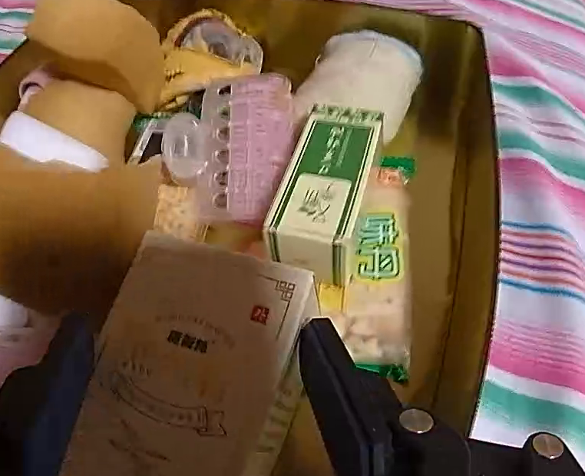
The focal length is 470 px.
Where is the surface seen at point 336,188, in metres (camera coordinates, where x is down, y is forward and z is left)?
(-0.018, 0.172, -0.016)

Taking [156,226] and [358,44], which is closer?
[156,226]

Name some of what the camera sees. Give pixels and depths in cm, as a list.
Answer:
- brown box (188, 441): 10.6 cm

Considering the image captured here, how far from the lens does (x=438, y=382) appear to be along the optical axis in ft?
0.57

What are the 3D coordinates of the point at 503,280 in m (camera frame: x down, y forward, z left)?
(0.020, 0.196, -0.095)

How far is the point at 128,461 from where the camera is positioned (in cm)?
10.4

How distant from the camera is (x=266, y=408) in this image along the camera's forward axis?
0.357 ft

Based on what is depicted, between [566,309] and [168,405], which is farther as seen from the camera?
[566,309]

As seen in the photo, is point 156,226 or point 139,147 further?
point 139,147

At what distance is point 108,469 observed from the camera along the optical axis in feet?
0.34

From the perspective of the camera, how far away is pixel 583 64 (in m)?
0.28

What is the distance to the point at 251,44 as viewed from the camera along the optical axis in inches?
9.99

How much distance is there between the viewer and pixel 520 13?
311mm

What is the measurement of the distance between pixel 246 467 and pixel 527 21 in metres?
0.35

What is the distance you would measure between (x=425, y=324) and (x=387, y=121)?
9.2cm

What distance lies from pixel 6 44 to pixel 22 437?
15.56 inches

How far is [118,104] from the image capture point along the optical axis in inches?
8.49

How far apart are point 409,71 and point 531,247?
103 millimetres
